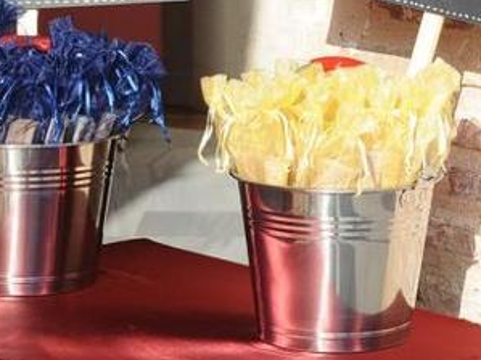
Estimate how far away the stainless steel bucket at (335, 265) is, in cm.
211.1
